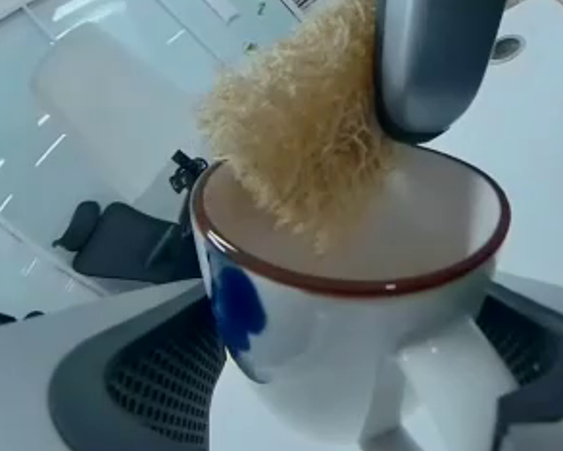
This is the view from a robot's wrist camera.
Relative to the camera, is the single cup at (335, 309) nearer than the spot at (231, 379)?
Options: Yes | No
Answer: Yes
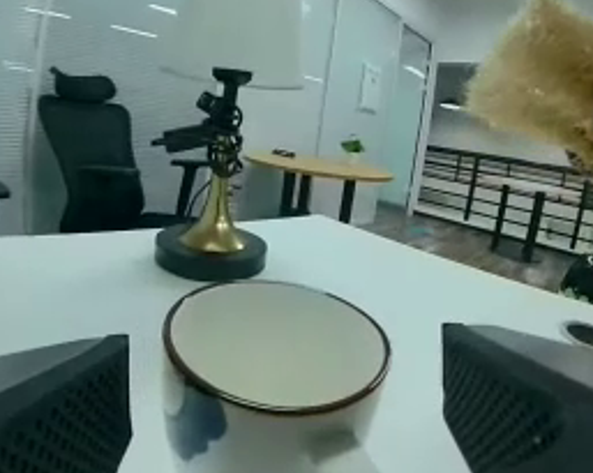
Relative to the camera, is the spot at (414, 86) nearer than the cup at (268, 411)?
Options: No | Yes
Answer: No
